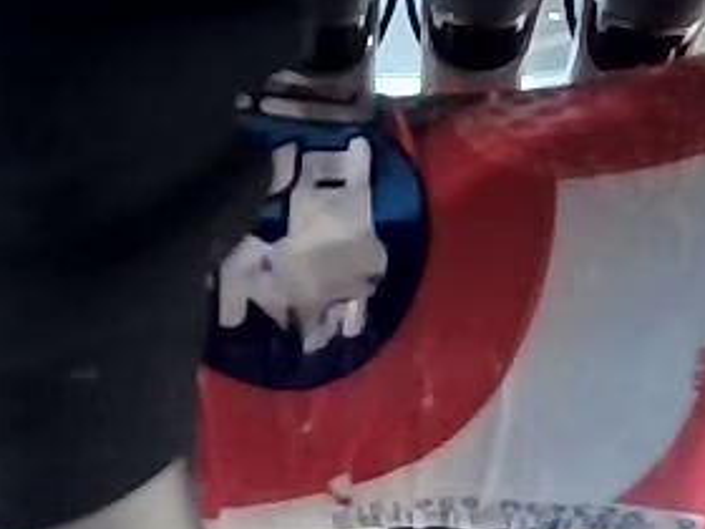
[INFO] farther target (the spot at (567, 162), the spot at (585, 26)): spot at (585, 26)
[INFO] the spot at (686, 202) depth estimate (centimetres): 9.7
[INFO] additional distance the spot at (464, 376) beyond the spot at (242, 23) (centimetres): 3.7
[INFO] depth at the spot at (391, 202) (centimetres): 10.0
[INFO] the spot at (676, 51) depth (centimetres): 12.2
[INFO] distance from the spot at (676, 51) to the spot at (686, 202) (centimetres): 3.6
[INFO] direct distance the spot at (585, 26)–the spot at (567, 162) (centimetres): 3.7
